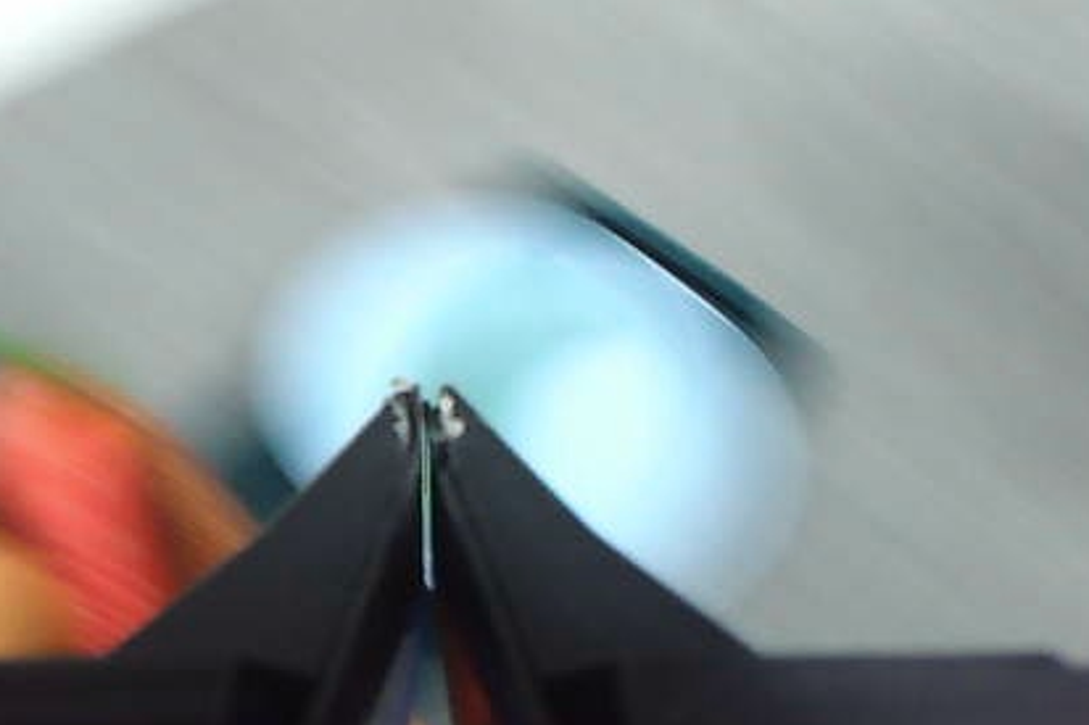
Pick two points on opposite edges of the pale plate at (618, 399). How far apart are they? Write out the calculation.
Real size ≈ 26.2 cm
Opposite edges: (279, 298), (804, 456)
Size in the image = √((804 - 279)² + (456 - 298)²) = 548 px
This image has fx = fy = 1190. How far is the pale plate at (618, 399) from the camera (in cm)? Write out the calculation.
Distance = focal length × real size / size in the image = 1190 × 26.2 / 548 = 56.9 cm
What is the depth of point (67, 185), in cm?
67.6
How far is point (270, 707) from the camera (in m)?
0.063
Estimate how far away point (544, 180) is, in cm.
66.6
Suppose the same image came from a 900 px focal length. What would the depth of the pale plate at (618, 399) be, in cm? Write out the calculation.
Distance = focal length × real size / size in the image = 900 × 26.2 / 548 = 43.0 cm
